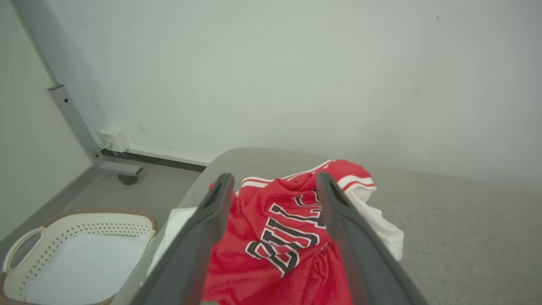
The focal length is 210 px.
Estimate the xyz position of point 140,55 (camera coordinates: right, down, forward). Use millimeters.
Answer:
(-403, -328, 622)

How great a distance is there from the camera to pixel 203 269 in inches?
2.73

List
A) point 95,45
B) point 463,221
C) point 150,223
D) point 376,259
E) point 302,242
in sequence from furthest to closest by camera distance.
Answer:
1. point 95,45
2. point 150,223
3. point 463,221
4. point 302,242
5. point 376,259

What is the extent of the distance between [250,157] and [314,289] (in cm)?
26.5

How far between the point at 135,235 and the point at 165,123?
392 millimetres

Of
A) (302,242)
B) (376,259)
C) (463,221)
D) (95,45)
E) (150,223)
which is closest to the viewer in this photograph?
(376,259)

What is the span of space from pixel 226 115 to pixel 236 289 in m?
0.570

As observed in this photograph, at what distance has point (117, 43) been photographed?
2.012 feet

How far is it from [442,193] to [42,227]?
880mm

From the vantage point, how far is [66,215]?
1.724 ft

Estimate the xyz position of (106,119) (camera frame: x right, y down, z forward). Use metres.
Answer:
(-0.661, -0.169, 0.805)

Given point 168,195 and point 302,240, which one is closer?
point 302,240

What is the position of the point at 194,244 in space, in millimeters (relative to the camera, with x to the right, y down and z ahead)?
(-25, 27, 67)

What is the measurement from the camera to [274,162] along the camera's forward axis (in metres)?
0.394

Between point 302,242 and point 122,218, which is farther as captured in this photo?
point 122,218

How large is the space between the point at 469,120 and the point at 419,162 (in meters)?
0.167

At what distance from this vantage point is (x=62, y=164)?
0.656 meters

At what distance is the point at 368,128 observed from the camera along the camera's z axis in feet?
2.002

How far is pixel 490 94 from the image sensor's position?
49.1 centimetres

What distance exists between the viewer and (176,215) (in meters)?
0.281

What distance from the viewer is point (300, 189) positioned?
235 mm

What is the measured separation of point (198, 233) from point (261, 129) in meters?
0.631

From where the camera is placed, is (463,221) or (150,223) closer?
(463,221)
